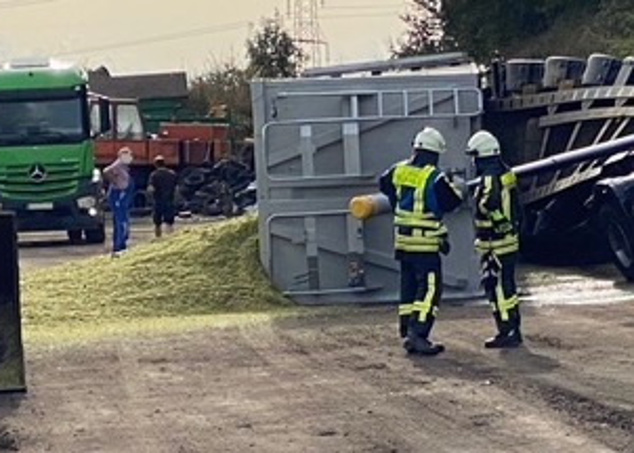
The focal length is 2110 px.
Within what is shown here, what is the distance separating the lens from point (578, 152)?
24155mm

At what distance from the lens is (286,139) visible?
70.0 ft

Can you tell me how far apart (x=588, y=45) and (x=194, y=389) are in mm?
32547

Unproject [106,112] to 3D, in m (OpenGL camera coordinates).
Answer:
(-3.99, 2.17, -39.93)

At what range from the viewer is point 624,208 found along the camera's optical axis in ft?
75.4

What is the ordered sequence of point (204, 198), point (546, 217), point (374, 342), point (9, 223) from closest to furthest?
point (9, 223) < point (374, 342) < point (546, 217) < point (204, 198)

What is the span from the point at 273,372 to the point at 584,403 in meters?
3.20

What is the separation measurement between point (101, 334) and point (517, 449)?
8340 millimetres

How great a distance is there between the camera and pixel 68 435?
41.6ft

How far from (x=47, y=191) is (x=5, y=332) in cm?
2455

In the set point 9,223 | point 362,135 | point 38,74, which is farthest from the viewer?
point 38,74

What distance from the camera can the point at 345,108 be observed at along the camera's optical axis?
2123cm

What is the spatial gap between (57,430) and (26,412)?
979 mm

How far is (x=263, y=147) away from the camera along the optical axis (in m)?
21.4

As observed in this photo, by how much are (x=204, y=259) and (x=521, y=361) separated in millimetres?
7578

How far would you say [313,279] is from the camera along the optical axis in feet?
70.4

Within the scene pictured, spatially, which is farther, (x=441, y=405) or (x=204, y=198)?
(x=204, y=198)

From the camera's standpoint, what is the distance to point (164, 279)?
2215 cm

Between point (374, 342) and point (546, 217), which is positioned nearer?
point (374, 342)

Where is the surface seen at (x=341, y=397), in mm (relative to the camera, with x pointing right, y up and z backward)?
(158, -1114, -13845)

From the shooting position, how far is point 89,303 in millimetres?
21495

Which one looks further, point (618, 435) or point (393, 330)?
point (393, 330)

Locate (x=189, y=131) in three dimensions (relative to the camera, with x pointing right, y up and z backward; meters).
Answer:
(-3.30, 2.48, -54.81)
